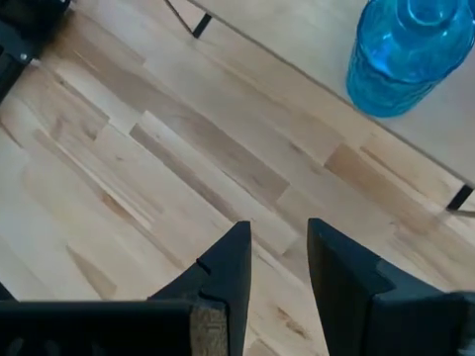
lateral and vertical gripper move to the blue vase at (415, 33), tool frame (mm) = 73 right, 68 up
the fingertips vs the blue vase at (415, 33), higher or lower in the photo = lower
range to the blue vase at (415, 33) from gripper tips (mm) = 128
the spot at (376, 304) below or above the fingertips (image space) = below
